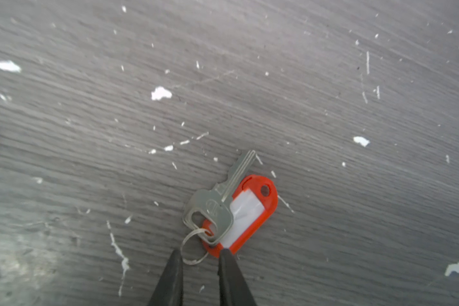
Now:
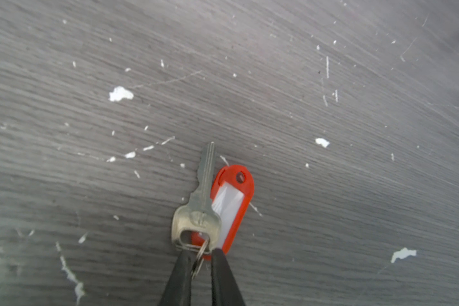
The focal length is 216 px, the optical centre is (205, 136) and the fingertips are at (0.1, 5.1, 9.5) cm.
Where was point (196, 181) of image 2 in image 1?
[226, 174]
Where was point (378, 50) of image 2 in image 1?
[430, 41]
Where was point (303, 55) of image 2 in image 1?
[340, 51]
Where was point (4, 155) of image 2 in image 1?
[68, 145]
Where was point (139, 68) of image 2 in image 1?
[177, 70]
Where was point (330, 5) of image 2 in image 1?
out of view
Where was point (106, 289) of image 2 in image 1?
[147, 266]
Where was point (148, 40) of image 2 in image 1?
[185, 44]
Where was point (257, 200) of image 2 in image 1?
[289, 196]
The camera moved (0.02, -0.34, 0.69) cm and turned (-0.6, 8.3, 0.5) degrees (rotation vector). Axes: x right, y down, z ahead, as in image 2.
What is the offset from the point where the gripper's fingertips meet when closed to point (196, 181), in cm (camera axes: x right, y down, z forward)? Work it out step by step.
Same point in image 1: (226, 174)
Lens distortion: small, but non-square pixels can throw off triangulation
Depth by eye ≈ 11.2 cm
Right of the camera = (x − centre x) × depth ÷ focal length = (196 − 205) × 11.2 ÷ 216 = -0.5 cm
Down from the camera = (y − centre y) × depth ÷ focal length = (181 − 136) × 11.2 ÷ 216 = 2.3 cm
Offset = (right, down, depth) − fingertips = (-0.5, 2.3, 11.2) − (0.1, 5.1, 9.5) = (-0.6, -2.8, 1.7) cm
Would the fingertips close on that exact spot? no
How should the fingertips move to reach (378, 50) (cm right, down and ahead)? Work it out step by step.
Same point in image 1: (430, 41)
Lens distortion: small
With the camera's turn undone = (430, 41) rotated by (0.6, -8.3, -0.5) degrees = (373, 49)
Disparity in x = 373 − 378 = -5 px, too small to triangulate
Depth by eye ≈ 19.2 cm
Right of the camera ≈ 15.5 cm
Down from the camera ≈ -7.2 cm
Offset = (right, down, depth) − fingertips = (15.5, -7.2, 19.2) − (0.1, 5.1, 9.5) = (15.4, -12.3, 9.7) cm
Would the fingertips close on that exact spot? no
